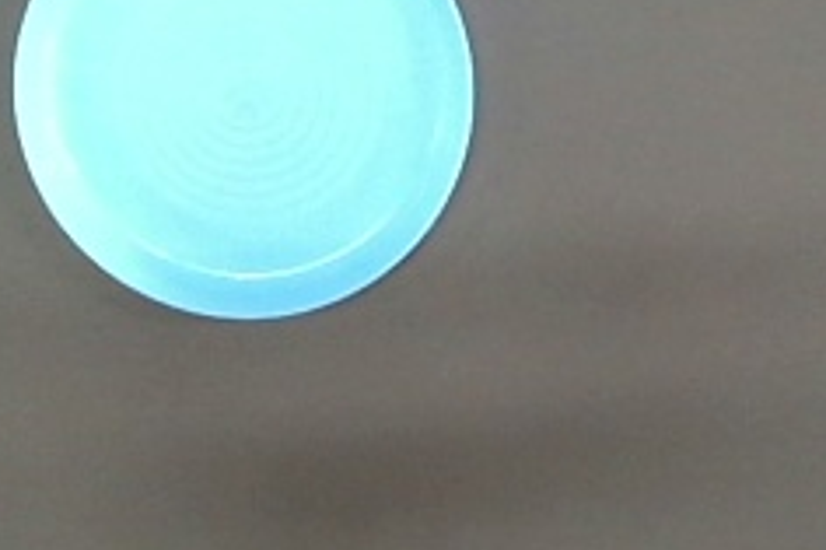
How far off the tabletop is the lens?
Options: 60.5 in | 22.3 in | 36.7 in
22.3 in
